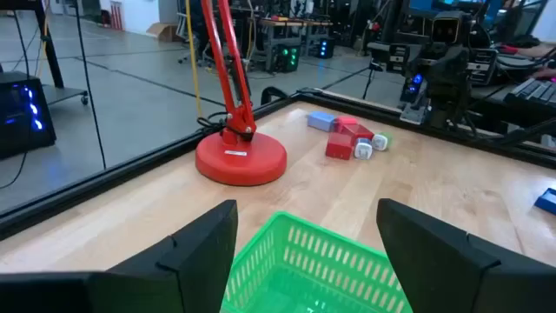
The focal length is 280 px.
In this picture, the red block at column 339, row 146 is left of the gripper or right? To reach the red block at column 339, row 146, the hand has to go right.
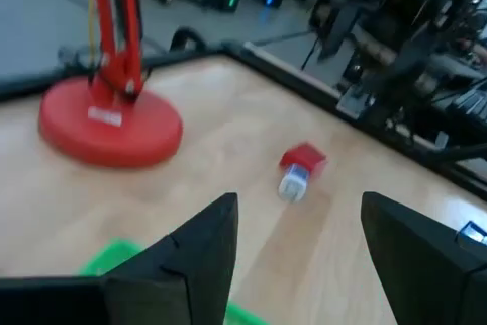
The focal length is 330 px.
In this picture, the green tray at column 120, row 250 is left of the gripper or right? To reach the green tray at column 120, row 250, the hand has to go left.
